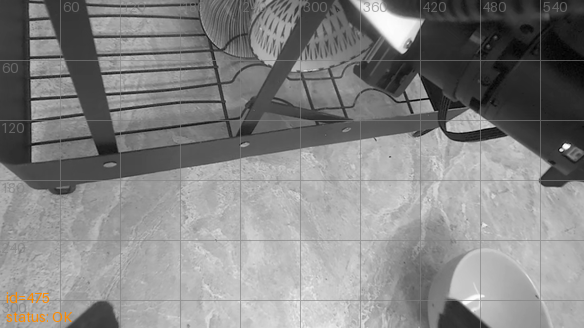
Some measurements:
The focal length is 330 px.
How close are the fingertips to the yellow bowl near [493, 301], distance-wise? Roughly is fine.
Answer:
32 cm.
